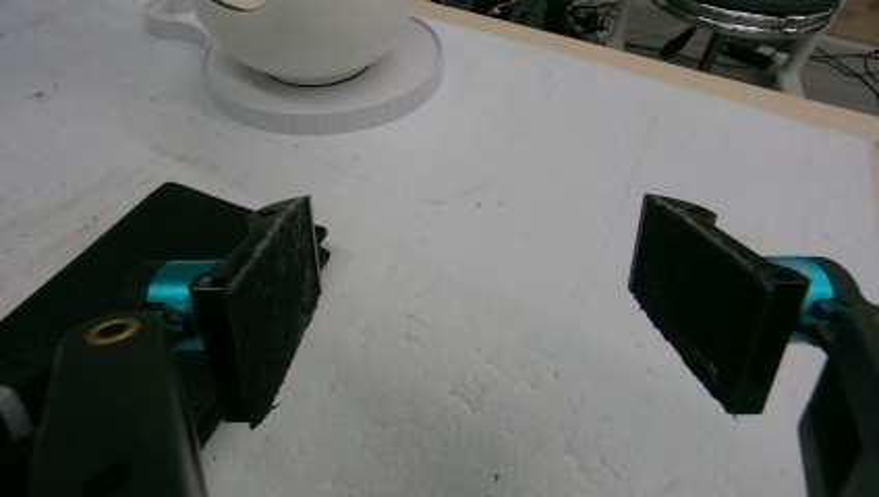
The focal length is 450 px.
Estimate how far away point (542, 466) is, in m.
0.155
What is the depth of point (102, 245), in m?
0.188
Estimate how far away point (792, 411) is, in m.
0.169
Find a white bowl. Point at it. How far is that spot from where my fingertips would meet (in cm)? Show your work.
Where the fingertips would meet: at (474, 274), depth ≈ 11.2 cm
White bowl: at (309, 42), depth ≈ 24.4 cm
Forward = object depth - fingertip depth = 24.4 - 11.2 = 13.2 cm
Right of the fingertips ≈ -7.9 cm
Down from the fingertips ≈ -11.8 cm
Distance = sqrt(forward^2 + right^2 + down^2) = sqrt(13.2^2 + (-7.9)^2 + (-11.8)^2) = 19.4 cm
